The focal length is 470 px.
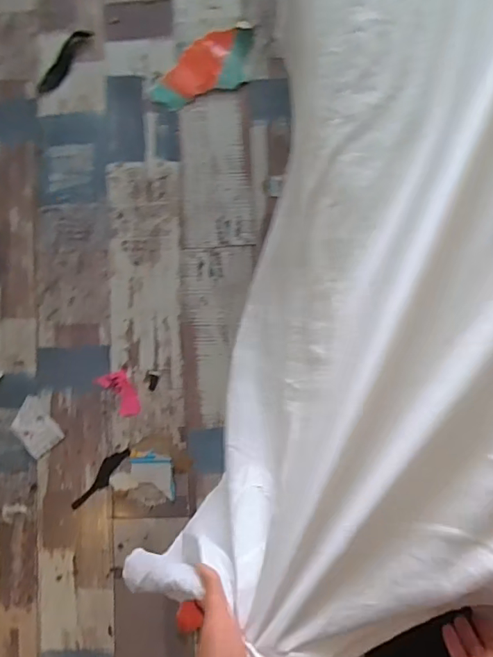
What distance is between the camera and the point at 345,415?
476 mm

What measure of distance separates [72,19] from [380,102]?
87.4cm

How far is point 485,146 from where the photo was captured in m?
0.487

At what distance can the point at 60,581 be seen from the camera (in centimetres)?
97.7

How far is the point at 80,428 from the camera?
100.4 cm

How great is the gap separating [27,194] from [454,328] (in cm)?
96.0

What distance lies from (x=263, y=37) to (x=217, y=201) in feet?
1.167

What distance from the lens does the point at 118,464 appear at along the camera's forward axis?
3.271 feet

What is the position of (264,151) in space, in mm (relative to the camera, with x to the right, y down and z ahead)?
(39, -385, 1018)

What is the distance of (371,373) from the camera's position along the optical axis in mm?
481

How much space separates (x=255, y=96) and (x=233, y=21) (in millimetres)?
174

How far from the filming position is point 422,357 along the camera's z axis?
481mm

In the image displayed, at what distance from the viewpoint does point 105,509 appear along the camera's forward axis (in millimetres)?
985

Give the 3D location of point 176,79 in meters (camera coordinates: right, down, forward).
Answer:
(-0.155, -0.553, 1.040)

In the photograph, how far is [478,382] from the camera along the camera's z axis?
0.490m

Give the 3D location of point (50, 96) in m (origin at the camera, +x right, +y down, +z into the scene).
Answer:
(-0.444, -0.525, 1.058)

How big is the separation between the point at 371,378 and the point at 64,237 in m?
0.803

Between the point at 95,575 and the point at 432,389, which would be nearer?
the point at 432,389

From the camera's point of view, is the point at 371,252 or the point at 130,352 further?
the point at 130,352

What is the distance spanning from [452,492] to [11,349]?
3.037 ft

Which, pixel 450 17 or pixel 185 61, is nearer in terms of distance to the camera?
pixel 450 17
